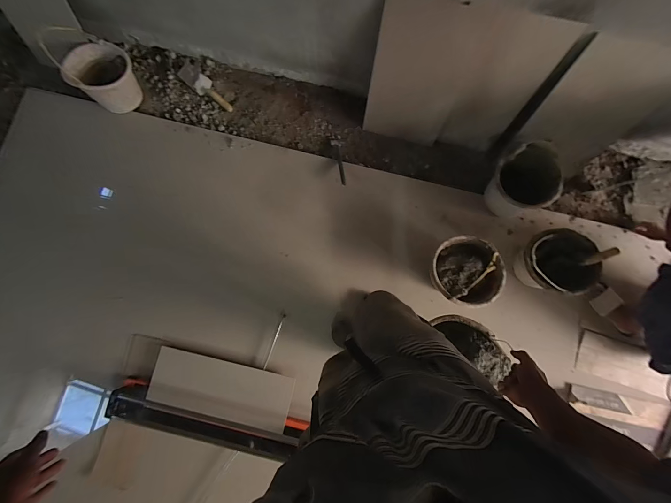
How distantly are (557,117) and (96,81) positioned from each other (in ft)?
6.87

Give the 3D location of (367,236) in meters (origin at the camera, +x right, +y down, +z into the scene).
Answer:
(0.146, -0.070, 1.377)

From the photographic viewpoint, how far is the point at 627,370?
1.21 meters

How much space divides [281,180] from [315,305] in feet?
1.95

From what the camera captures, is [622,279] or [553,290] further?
[622,279]

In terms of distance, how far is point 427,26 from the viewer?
1032 millimetres

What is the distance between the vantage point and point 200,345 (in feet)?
4.39

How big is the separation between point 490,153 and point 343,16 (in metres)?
0.83

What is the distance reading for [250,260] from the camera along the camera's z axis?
4.352ft

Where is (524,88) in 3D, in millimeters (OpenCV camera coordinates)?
(692, -595, 1091)

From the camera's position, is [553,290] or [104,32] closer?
[553,290]

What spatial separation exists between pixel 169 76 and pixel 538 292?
6.322 feet

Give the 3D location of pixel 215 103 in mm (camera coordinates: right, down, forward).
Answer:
(-572, -704, 1422)

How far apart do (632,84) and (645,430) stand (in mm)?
1379

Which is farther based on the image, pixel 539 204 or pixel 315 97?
pixel 315 97

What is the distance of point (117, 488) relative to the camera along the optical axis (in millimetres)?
1141

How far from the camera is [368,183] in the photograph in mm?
1301

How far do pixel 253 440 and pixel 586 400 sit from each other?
135.3 centimetres

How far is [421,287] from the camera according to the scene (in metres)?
1.34

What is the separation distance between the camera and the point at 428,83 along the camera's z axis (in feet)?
3.96

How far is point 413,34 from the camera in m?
1.06
